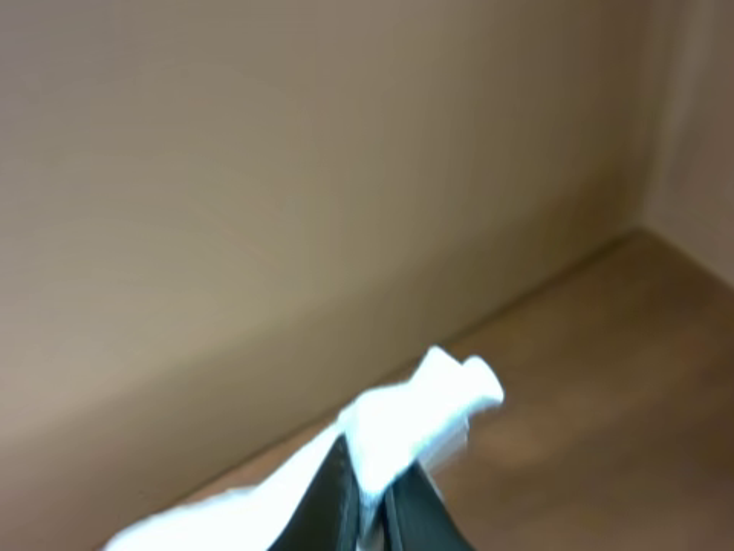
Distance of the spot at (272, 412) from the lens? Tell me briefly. Estimated at 24.9 inches.
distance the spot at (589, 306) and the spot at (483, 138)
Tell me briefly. Looks like 12.1 inches.
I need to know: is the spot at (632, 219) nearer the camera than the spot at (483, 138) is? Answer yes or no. No.
